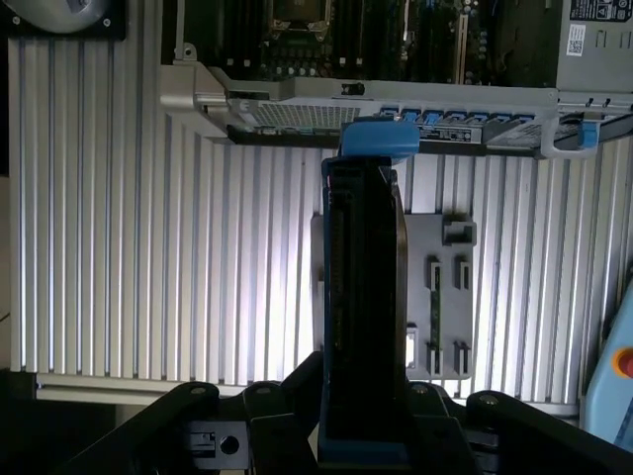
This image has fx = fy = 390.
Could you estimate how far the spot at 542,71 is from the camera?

35.3 cm.

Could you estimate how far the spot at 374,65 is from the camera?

47.1 cm.

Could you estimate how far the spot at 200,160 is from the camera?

52.0 cm.

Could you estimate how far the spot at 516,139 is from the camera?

45.0 cm.

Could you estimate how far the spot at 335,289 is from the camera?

11.7 cm.

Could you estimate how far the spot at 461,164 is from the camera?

51.4 cm.

